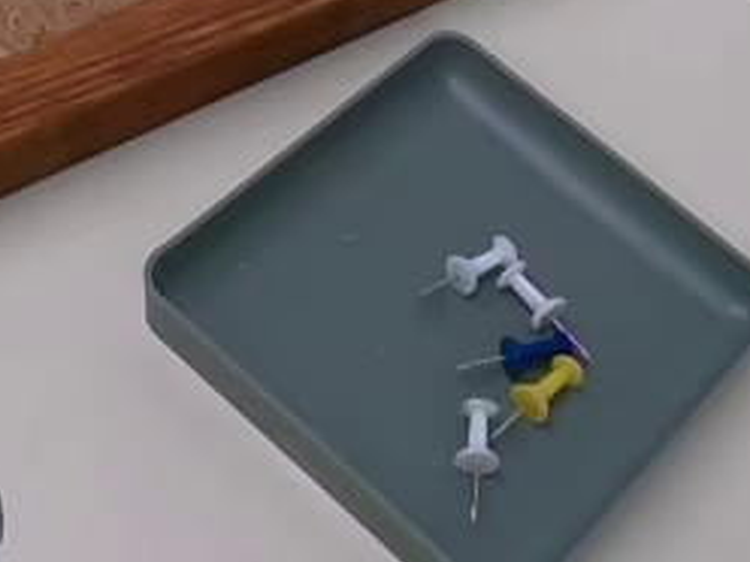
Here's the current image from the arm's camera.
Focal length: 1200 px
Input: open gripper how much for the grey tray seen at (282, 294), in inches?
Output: I'd put it at 3.6 inches.
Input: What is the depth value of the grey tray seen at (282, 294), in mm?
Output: Close to 226 millimeters.
